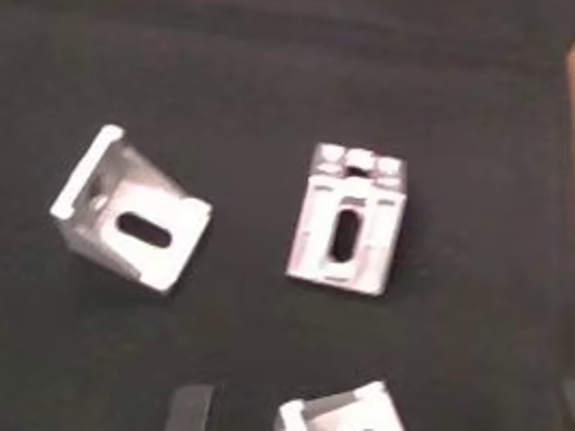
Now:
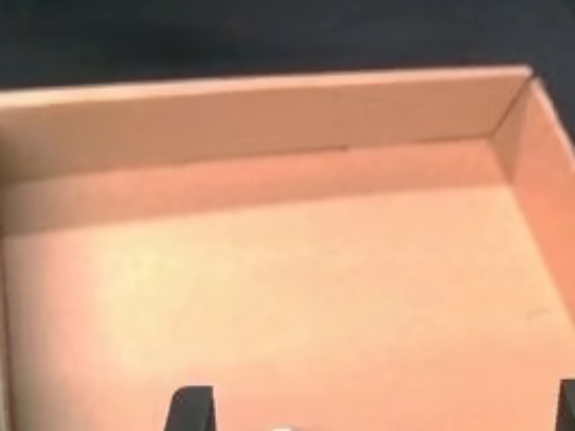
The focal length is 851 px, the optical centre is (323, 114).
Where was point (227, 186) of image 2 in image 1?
out of view
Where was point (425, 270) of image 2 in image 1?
out of view
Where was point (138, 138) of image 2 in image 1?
out of view
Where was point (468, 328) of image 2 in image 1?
out of view
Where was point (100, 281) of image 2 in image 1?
out of view
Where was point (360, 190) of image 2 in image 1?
out of view
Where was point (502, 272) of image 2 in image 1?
out of view
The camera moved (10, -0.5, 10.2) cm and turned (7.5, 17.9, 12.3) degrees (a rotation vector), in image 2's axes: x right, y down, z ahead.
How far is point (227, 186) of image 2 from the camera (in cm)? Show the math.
In image 1: out of view, so can't triangulate
Estimated depth: about 30.8 cm
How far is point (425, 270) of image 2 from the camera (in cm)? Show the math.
In image 1: out of view, so can't triangulate
Estimated depth: about 31.1 cm
